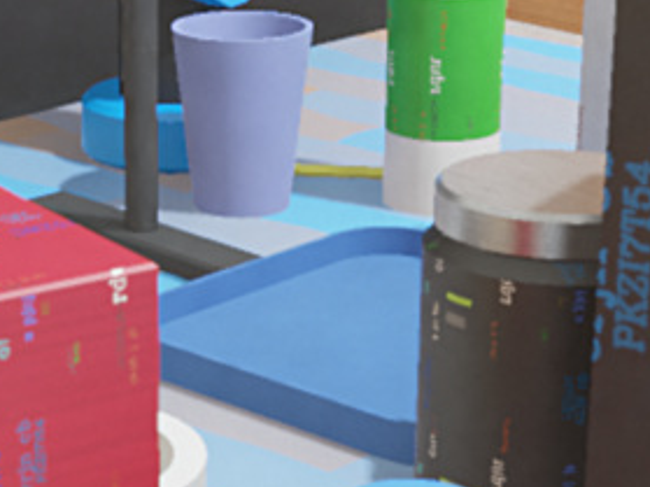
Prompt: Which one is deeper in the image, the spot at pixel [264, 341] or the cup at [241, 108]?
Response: the cup at [241, 108]

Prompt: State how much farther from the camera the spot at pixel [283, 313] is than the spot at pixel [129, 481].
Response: around 51.7 centimeters

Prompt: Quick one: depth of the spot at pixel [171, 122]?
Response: around 114.9 centimeters

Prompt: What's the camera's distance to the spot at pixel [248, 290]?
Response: around 96.4 centimeters

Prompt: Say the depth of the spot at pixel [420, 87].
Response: around 107.4 centimeters

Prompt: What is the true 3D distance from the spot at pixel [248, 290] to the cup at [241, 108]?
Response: around 13.2 centimeters

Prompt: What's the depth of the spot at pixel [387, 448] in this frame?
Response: around 79.4 centimeters

